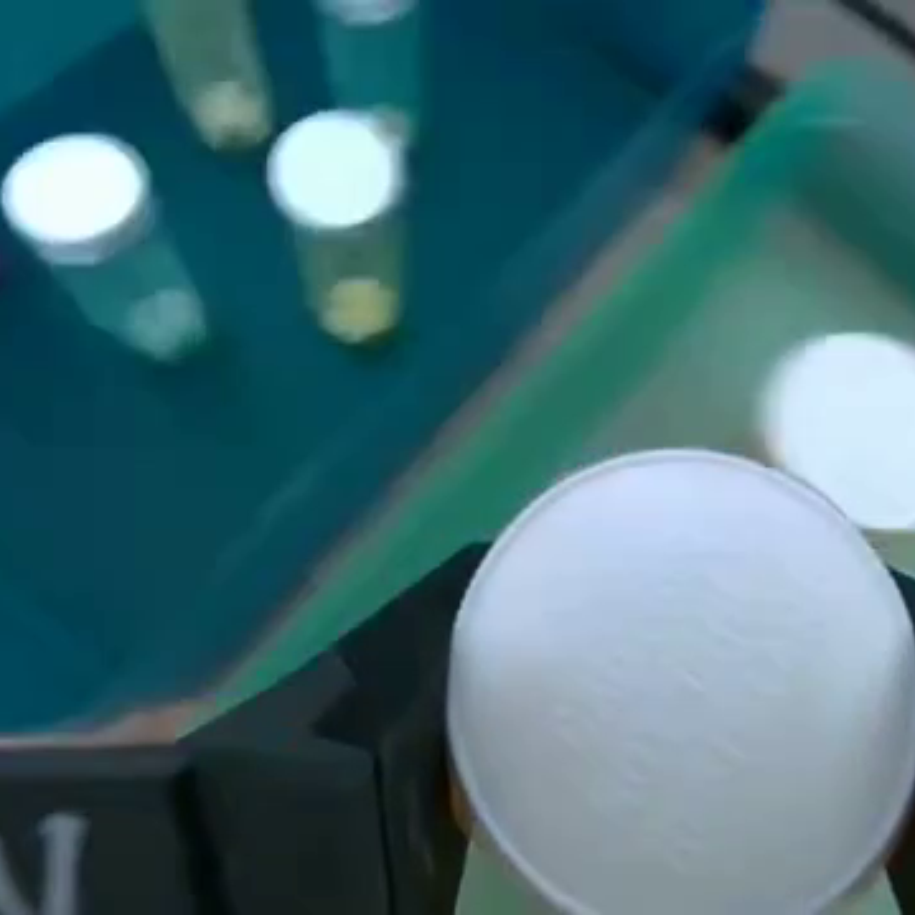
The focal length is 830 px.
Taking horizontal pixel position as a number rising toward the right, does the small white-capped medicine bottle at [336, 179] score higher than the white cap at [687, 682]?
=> no
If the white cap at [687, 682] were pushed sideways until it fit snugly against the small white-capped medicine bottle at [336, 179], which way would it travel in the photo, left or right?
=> left
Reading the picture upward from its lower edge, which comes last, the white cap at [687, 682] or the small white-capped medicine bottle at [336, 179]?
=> the small white-capped medicine bottle
